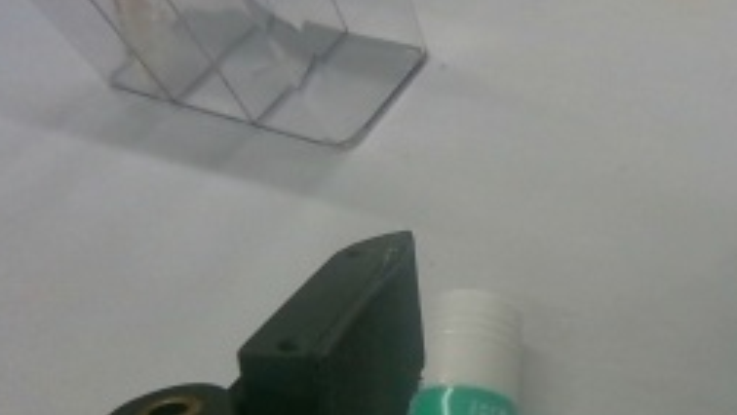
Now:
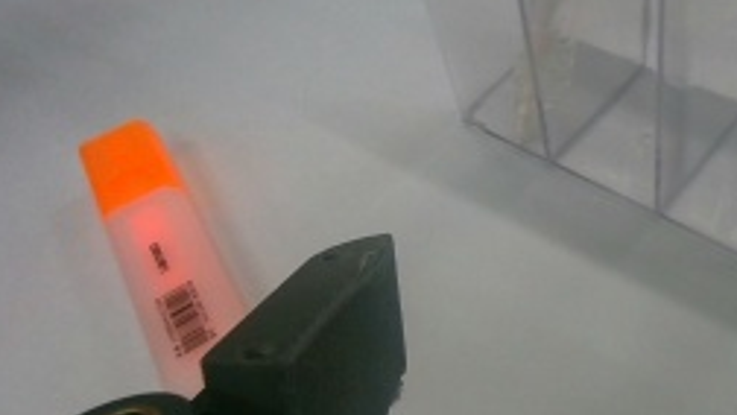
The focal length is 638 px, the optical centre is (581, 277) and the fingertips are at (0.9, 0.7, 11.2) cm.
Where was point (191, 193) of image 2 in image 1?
out of view
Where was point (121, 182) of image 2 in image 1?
out of view
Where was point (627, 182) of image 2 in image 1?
[234, 106]
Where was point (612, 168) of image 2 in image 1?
[227, 98]
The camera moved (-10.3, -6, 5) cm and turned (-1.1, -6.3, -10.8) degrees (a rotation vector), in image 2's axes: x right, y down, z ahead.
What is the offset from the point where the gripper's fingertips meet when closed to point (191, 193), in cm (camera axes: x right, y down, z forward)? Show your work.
Same point in image 1: out of view, so can't triangulate
Estimated depth ≈ 21.6 cm
Right of the camera = (x - centre x) * depth / focal length = (191 - 581) * 21.6 / 638 = -13.2 cm
Down from the camera = (y - centre y) * depth / focal length = (193 - 277) * 21.6 / 638 = -2.8 cm
Offset = (right, down, depth) - fingertips = (-13.2, -2.8, 21.6) - (0.9, 0.7, 11.2) = (-14.1, -3.5, 10.4) cm
Is that point where the fingertips would close? no
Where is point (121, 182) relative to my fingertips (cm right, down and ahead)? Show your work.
Same point in image 1: out of view, so can't triangulate
Estimated depth ≈ 19.9 cm
Right of the camera ≈ -14.5 cm
Down from the camera ≈ -3.0 cm
Offset = (right, down, depth) - fingertips = (-14.5, -3.0, 19.9) - (0.9, 0.7, 11.2) = (-15.4, -3.7, 8.7) cm
Is that point where the fingertips would close? no
